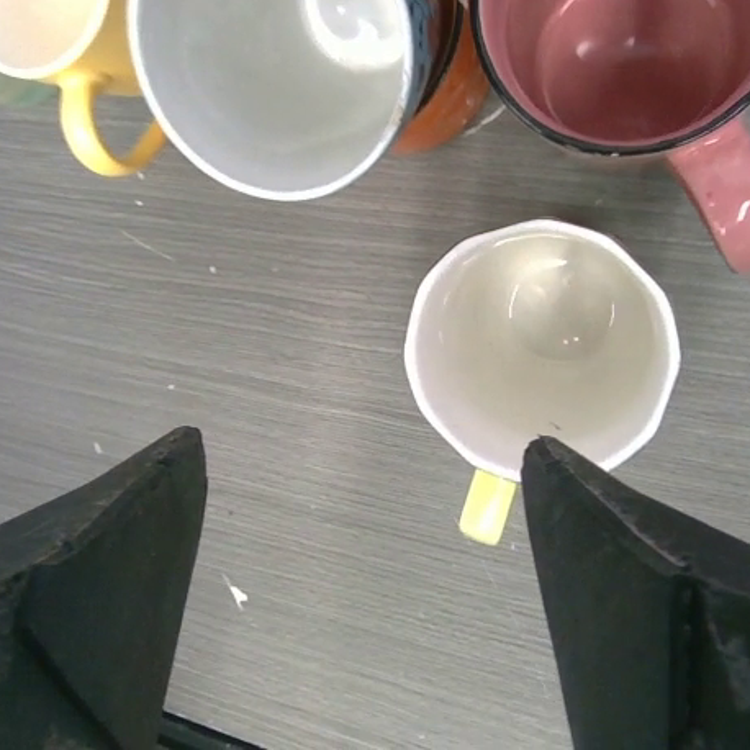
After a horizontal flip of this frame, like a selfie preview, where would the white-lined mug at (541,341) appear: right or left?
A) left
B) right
A)
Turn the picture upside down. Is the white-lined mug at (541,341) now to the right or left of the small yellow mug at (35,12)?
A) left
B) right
A)
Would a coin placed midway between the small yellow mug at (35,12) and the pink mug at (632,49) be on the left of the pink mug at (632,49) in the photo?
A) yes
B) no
A)
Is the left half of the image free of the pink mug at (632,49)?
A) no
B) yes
B)
